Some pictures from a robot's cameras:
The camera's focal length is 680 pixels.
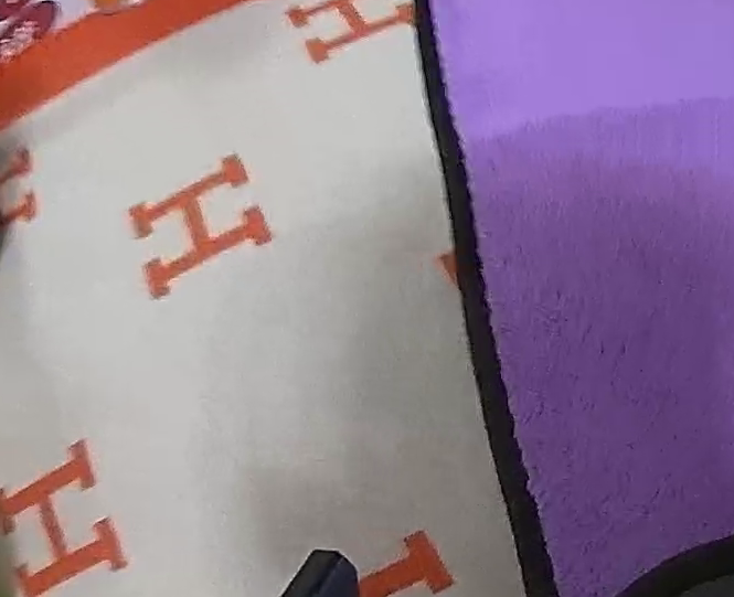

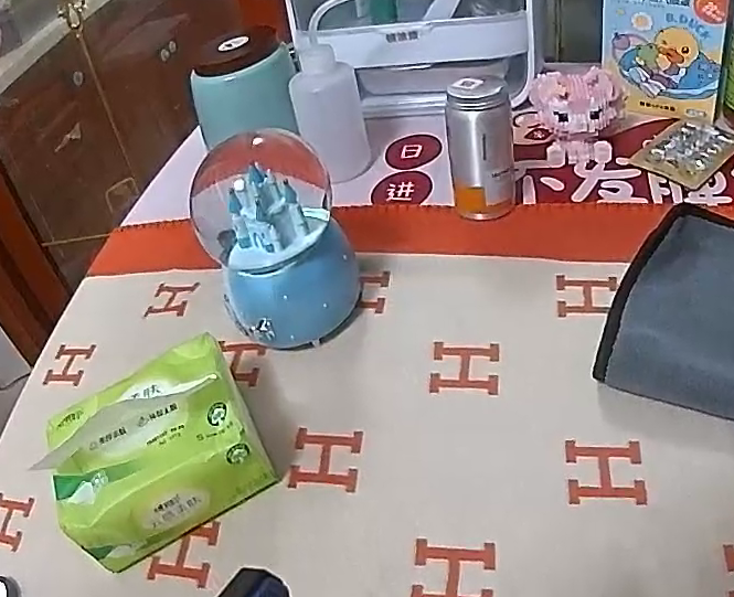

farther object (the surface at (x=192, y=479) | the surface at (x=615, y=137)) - the surface at (x=615, y=137)
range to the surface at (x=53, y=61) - 0.982m
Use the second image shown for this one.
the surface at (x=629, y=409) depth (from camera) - 0.395m
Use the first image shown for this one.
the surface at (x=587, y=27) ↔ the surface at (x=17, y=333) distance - 0.237m
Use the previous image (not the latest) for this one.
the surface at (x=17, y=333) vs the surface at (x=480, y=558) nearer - the surface at (x=480, y=558)
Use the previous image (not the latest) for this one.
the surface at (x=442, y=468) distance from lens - 0.174m
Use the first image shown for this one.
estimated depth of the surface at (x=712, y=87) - 0.206m
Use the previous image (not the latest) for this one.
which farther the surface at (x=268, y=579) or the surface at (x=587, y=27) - the surface at (x=587, y=27)
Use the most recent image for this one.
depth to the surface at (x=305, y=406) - 0.456m
